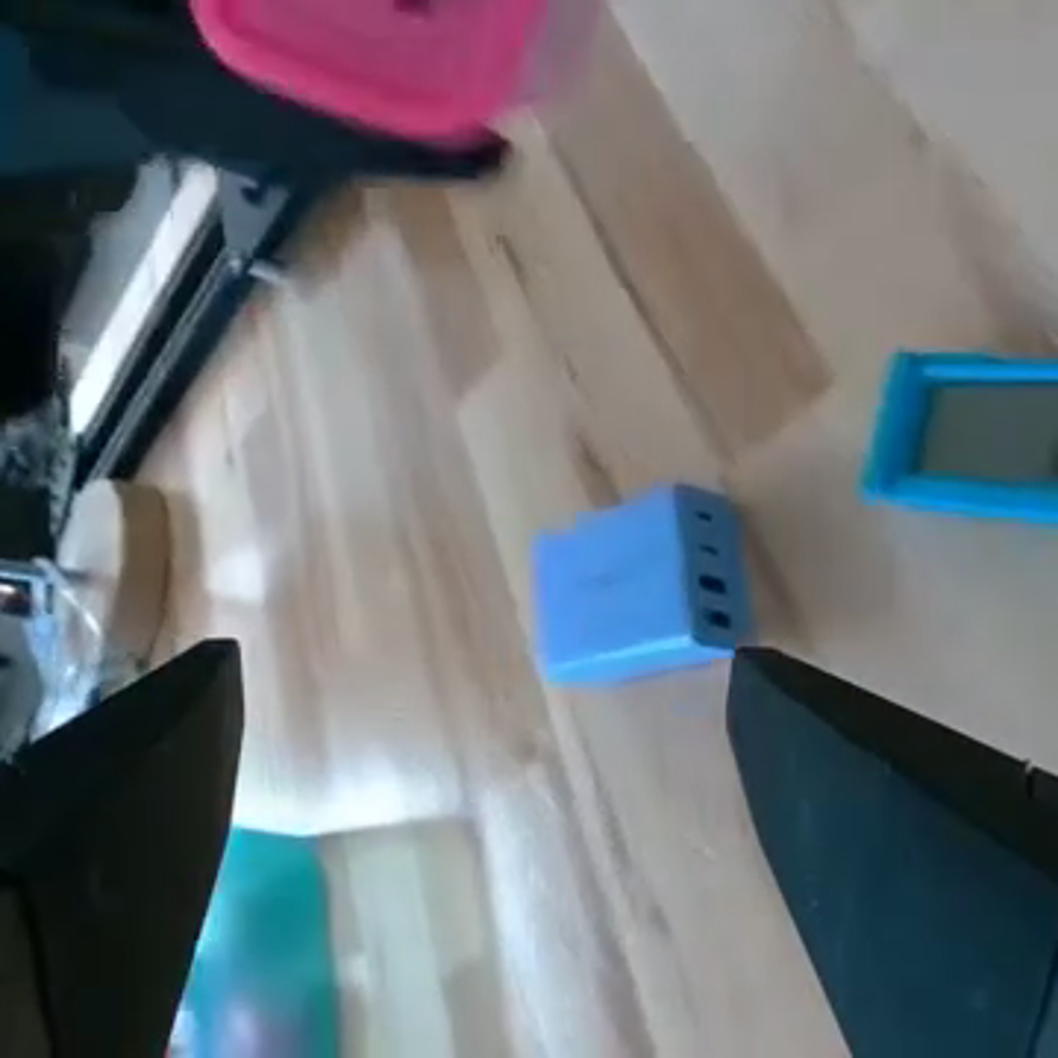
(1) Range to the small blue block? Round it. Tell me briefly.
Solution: I'd estimate 10 in.
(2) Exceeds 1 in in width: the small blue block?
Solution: yes
